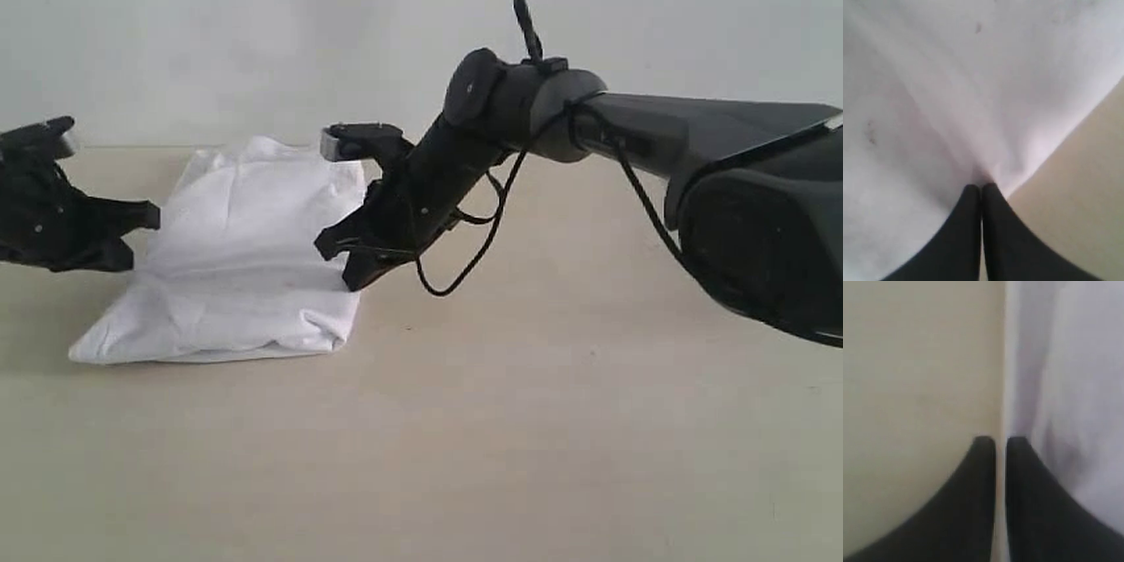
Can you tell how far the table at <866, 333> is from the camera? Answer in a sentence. The table at <866, 333> is at a depth of 14.3cm.
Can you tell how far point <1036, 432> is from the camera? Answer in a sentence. Point <1036, 432> is at a depth of 14.0cm.
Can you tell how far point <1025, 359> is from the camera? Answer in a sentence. Point <1025, 359> is at a depth of 14.1cm.
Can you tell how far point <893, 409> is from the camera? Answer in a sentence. Point <893, 409> is at a depth of 14.4cm.
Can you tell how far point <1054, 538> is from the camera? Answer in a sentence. Point <1054, 538> is at a depth of 6.8cm.
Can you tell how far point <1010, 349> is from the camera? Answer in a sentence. Point <1010, 349> is at a depth of 14.3cm.
